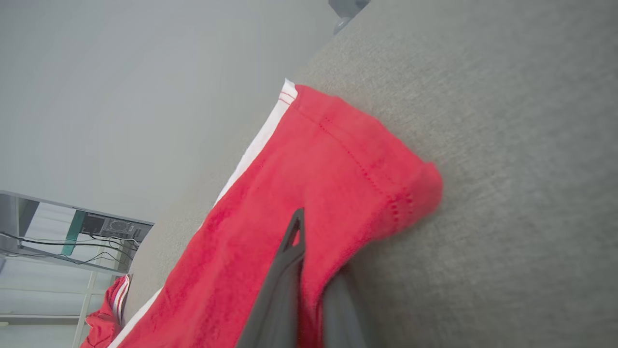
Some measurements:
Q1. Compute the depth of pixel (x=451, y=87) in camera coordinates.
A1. 9.4cm

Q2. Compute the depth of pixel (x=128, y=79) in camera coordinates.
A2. 46.6cm

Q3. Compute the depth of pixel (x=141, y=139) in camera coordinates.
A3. 59.3cm

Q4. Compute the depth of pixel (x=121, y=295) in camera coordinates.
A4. 39.8cm

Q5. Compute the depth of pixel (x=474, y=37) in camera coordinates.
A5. 9.4cm

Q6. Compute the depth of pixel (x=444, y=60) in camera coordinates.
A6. 10.1cm

